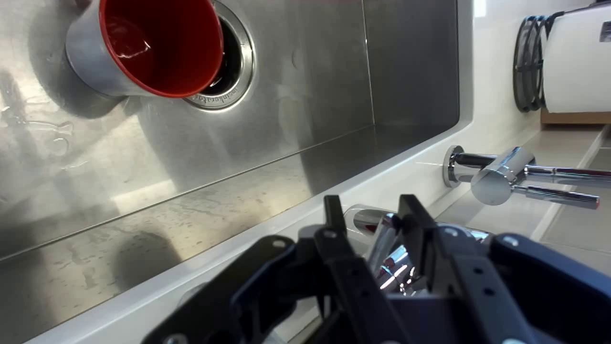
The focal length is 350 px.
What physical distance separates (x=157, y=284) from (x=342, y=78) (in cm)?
41.8

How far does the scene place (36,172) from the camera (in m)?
0.279

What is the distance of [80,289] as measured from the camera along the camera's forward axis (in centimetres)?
21.2

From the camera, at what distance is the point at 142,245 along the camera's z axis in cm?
26.1

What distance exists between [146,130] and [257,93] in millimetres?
141

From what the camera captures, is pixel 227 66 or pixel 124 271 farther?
pixel 227 66

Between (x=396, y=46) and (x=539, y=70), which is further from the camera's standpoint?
(x=539, y=70)

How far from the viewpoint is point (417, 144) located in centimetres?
42.8

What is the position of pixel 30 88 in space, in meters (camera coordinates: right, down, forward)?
(-0.215, -0.067, 0.273)

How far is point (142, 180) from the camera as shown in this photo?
0.337 meters

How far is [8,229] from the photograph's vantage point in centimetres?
26.9

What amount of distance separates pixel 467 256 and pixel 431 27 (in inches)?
18.26

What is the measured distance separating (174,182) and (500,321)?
0.336 m

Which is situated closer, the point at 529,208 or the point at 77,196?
the point at 77,196

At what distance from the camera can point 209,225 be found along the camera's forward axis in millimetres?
276

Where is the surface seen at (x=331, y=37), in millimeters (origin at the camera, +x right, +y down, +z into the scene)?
(35, -198, 509)

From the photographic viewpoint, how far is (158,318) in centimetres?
18.9
